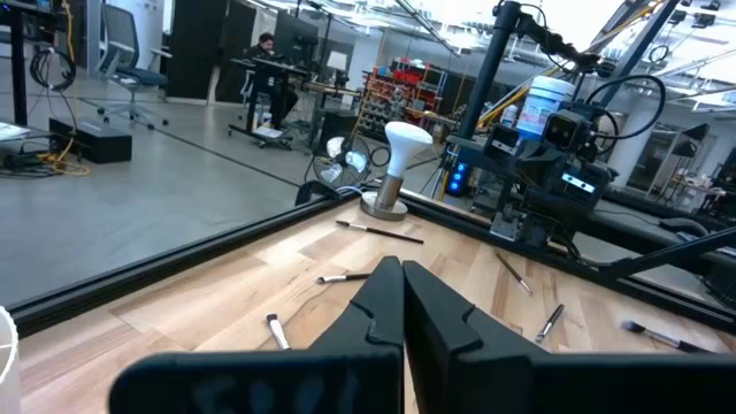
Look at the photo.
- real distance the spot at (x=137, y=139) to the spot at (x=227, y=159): 0.6 metres
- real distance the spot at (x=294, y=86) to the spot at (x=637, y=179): 3.1 metres
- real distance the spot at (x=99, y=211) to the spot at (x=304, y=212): 1.8 metres
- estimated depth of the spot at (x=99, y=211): 1.8 metres
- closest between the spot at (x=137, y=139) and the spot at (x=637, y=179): The spot at (x=137, y=139)
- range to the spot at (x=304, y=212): 0.5 metres
